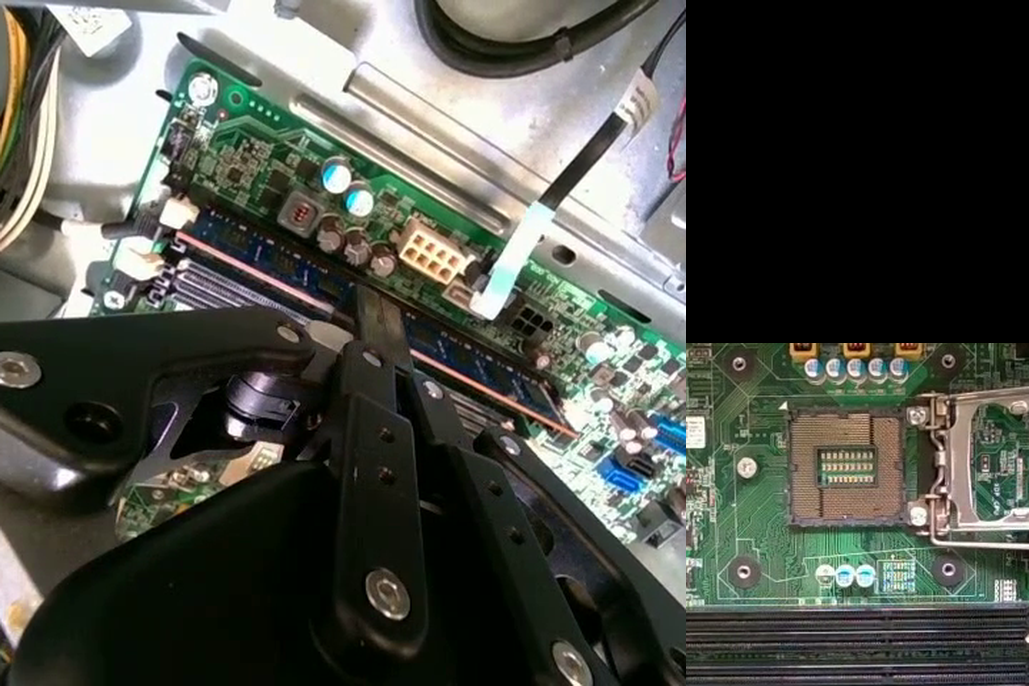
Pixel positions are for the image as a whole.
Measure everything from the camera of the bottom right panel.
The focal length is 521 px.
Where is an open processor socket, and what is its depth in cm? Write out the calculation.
Position in the image: (843, 468)
Edges: (846, 411), (846, 525)
Span in the image = 525 − 411 = 114 px
Actual span ≈ 4.0 cm
Distance = focal length × actual span / span in the image = 521 × 4.0 / 114 = 18.3 cm
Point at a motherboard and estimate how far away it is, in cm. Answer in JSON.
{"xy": [719, 523], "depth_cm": 19.1}
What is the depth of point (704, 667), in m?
0.19
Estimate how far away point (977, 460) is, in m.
0.19
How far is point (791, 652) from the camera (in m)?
0.19
